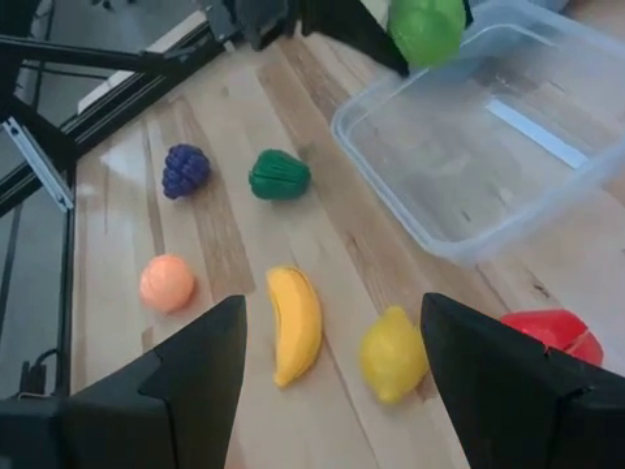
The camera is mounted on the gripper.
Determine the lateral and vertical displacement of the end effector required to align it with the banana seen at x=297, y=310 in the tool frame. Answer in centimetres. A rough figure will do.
left: 1, down: 11
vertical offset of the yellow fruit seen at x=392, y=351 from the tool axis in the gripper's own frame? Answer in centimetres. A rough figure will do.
down: 10
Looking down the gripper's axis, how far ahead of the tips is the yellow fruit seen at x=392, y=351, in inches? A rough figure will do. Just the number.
5
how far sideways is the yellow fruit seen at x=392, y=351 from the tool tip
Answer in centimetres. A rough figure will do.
right: 5
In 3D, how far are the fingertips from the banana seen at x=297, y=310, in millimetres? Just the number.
211
